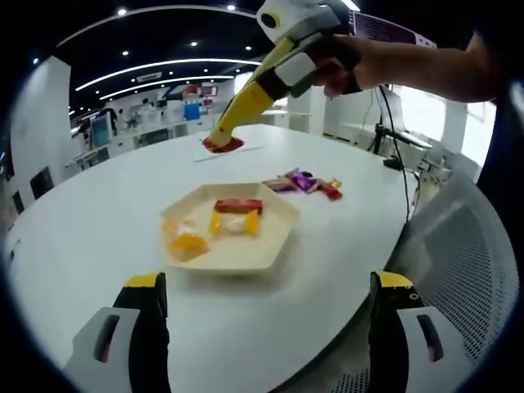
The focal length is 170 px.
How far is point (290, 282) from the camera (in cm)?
18.8
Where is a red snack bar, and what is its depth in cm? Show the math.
Pixel: (233, 205)
Opposite edges: (214, 205), (262, 206)
Apparent span = √((262 − 214)² + (206 − 205)²) = 48 px
True span ≈ 8.4 cm
Distance from the camera = focal length × true span / apparent span = 170 × 8.4 / 48 = 29.8 cm
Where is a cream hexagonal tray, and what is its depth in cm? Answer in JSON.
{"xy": [237, 254], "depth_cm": 21.8}
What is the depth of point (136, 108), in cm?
433.1
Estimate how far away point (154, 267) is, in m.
0.189
